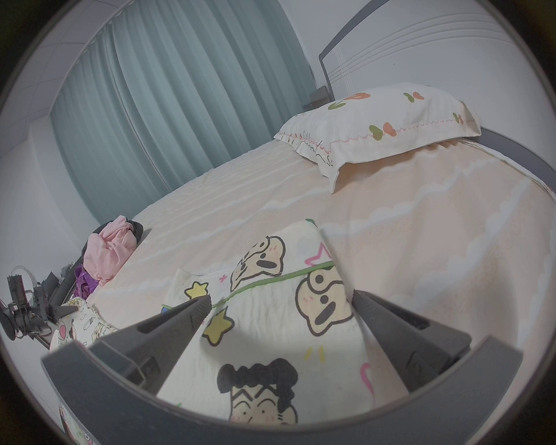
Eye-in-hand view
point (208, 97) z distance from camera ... 928 millimeters.
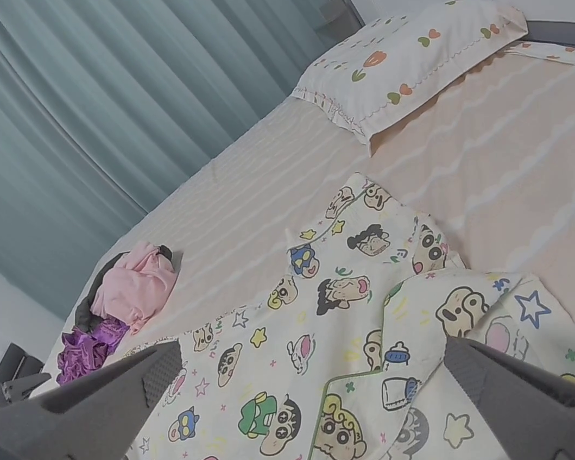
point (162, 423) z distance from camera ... 320 millimeters.
